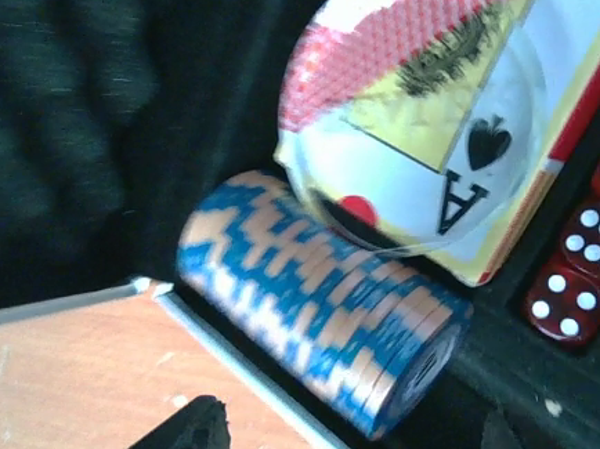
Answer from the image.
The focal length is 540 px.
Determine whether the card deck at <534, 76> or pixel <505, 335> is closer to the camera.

card deck at <534, 76>

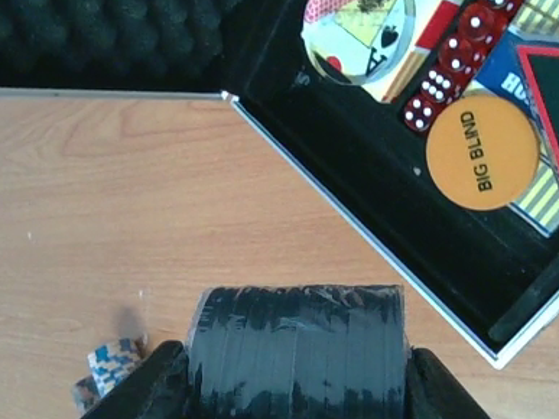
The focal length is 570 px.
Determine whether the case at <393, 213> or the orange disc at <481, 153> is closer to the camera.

orange disc

